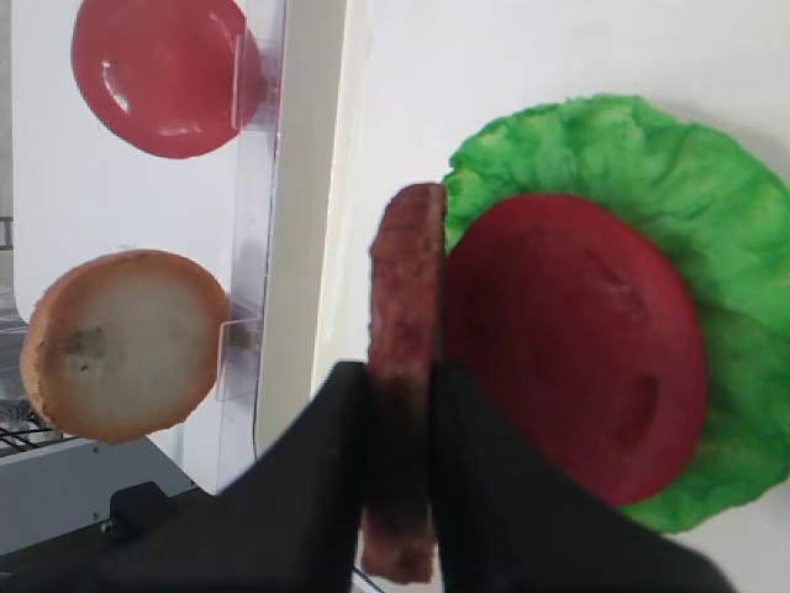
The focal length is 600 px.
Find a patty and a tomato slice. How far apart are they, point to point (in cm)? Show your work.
Patty: pixel (407, 284), depth ≈ 11.1 cm
Tomato slice: pixel (568, 347), depth ≈ 15.6 cm
Difference in the image plane ≈ 4.6 cm
Depth difference = 15.6 − 11.1 = 4.5 cm
Straight-line distance = √(difference in the image plane² + depth difference²) = √(4.6² + 4.5²) = 6.4 cm
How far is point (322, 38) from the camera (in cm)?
24.9
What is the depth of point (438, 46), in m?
0.218
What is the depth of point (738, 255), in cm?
13.8
